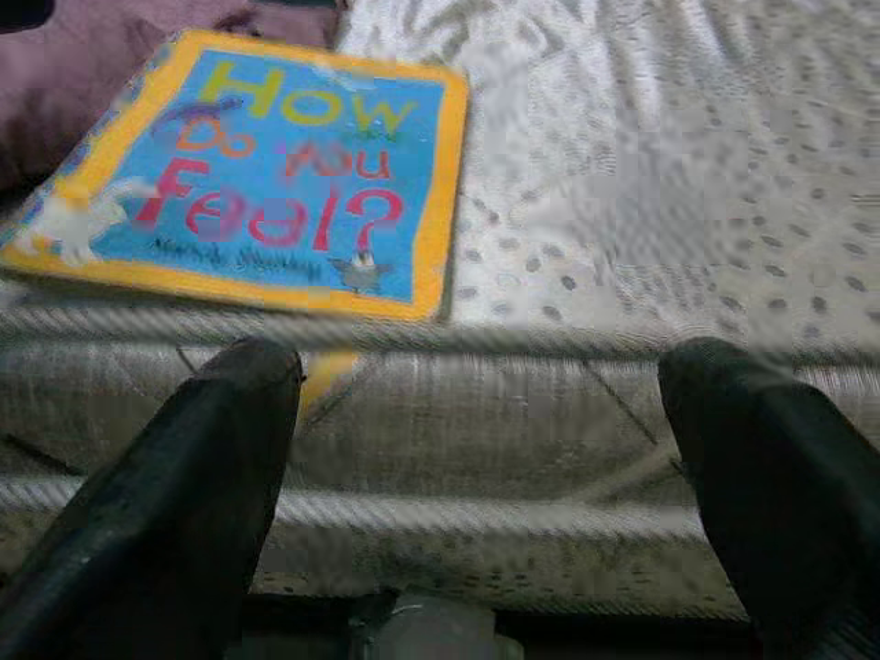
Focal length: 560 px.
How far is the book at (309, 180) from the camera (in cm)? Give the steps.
Physical size ≈ 17.0 cm
Endpoints: (79, 146), (454, 202)
Size in the image = √((454 − 79)² + (202 − 146)²) = 379 px
Depth = focal length × physical size / size in the image = 560 × 17.0 / 379 = 25.1 cm
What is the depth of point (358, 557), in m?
0.262
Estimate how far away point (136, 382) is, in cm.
20.5
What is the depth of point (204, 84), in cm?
28.9
